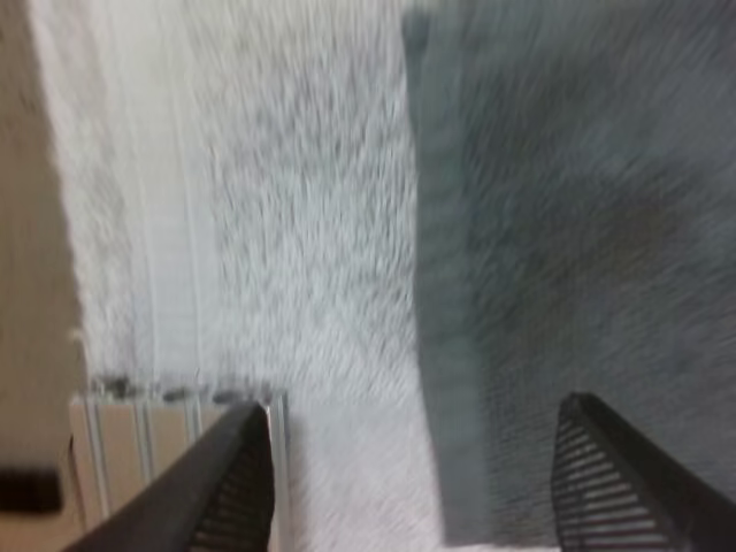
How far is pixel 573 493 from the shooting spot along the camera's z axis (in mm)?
103

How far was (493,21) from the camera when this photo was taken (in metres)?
0.167

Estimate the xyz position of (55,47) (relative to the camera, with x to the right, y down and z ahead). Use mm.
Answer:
(-88, -65, 190)

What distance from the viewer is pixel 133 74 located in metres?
0.191

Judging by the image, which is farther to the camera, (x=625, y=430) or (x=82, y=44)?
(x=82, y=44)

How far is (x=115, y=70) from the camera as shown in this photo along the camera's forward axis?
7.52 inches

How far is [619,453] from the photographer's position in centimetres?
8.8

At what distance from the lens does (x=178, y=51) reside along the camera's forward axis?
7.36 inches

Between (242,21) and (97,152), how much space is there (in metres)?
0.057

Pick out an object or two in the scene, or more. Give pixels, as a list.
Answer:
- rail (162, 427)

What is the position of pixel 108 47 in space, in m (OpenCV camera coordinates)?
(-0.073, -0.064, 0.189)

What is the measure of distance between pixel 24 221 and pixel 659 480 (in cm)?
18.9

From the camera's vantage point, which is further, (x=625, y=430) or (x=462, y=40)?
(x=462, y=40)

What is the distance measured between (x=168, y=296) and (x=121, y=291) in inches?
0.57

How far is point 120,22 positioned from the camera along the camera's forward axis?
0.610 ft

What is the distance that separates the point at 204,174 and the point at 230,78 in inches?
1.12

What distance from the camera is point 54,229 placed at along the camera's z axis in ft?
0.672
